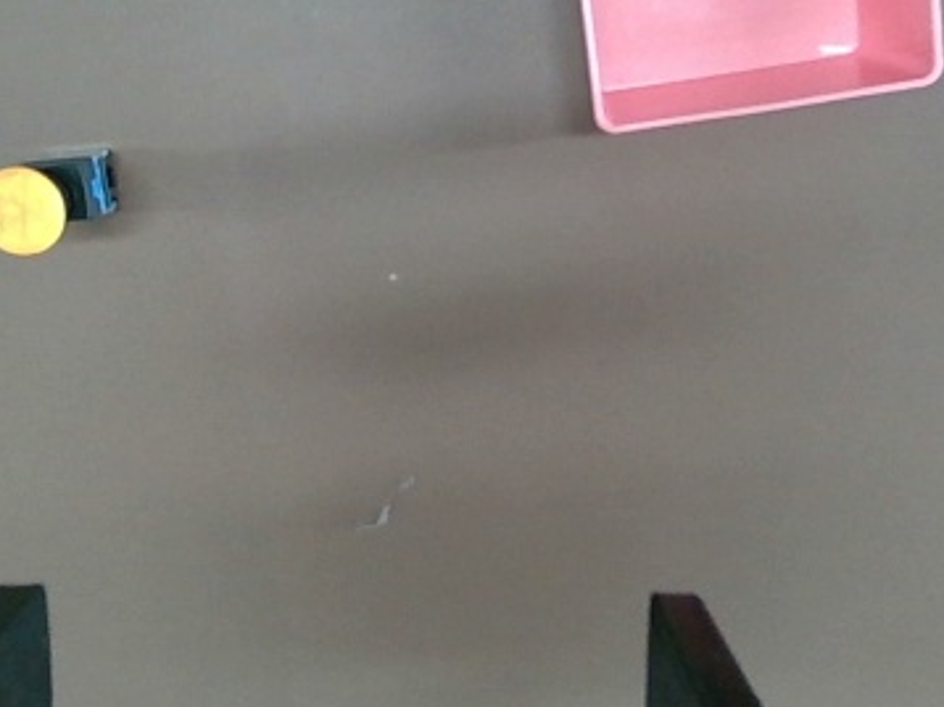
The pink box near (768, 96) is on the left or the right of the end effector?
right
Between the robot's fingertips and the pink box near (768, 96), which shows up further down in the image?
the robot's fingertips
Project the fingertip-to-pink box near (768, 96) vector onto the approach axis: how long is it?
around 11.3 in
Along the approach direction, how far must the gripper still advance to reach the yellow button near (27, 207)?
around 11.1 in
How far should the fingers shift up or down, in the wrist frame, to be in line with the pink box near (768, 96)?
3.6 in up
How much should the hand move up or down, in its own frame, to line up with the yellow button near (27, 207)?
1.8 in up
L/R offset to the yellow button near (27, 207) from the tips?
6.2 in left
